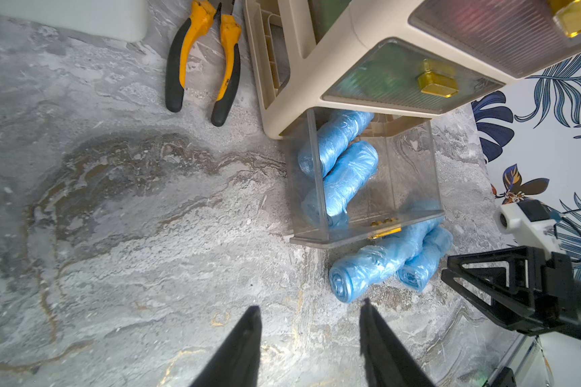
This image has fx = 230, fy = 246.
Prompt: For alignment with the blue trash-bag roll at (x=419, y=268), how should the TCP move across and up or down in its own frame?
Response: Go 0.135 meters right and 0.121 meters down.

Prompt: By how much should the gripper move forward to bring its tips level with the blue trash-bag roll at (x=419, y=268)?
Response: 0.152 meters more.

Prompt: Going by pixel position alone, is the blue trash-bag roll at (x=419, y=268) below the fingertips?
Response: No.

